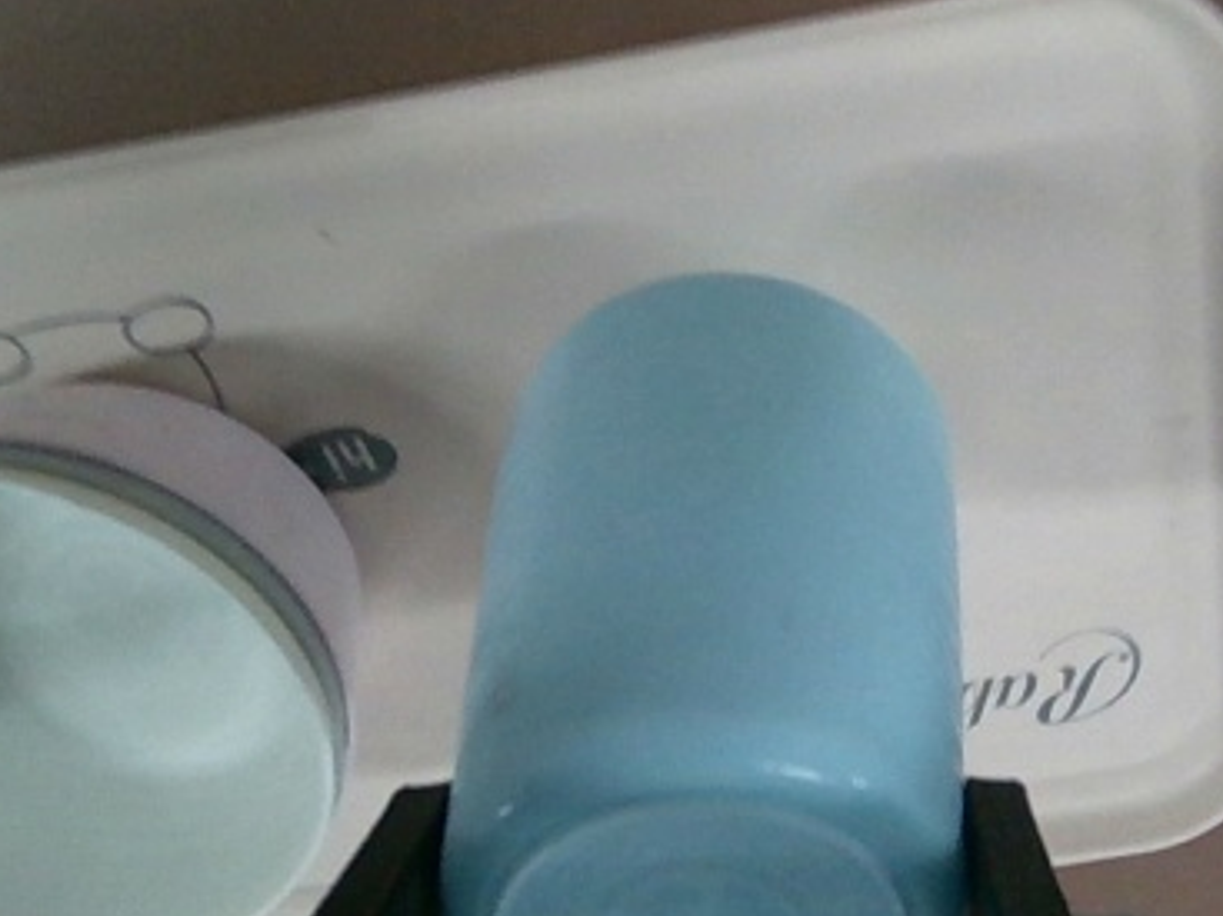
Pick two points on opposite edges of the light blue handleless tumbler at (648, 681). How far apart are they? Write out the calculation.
Actual size ≈ 5.7 cm
Endpoints: (468, 681), (958, 681)
Size in the image = 958 - 468 = 490 px
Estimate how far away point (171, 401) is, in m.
0.266
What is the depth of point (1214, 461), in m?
0.287
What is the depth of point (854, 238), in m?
0.262
